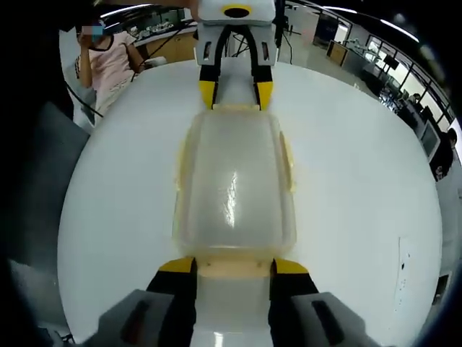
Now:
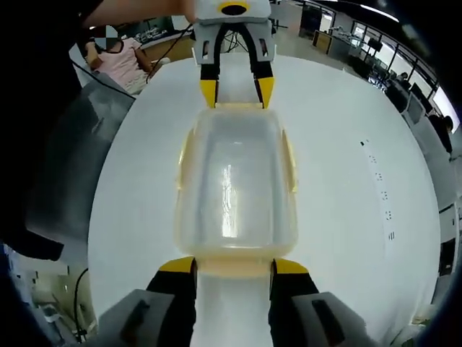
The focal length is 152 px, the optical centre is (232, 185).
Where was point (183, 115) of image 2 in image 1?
[128, 224]
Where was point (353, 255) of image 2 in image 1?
out of view
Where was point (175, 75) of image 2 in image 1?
[144, 96]
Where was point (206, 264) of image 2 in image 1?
moved
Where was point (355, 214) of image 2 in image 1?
out of view
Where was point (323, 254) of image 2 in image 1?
out of view
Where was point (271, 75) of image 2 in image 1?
moved
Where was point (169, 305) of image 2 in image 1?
on the gripper
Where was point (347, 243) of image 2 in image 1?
out of view
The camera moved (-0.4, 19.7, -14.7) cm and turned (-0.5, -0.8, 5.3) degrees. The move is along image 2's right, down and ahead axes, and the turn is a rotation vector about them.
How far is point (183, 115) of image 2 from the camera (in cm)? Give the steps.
In image 1: (128, 224)
Lens distortion: too large to triangulate
Depth by eye: about 28.2 cm
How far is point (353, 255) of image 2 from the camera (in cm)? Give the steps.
In image 1: out of view, so can't triangulate
Depth by eye: about 16.2 cm
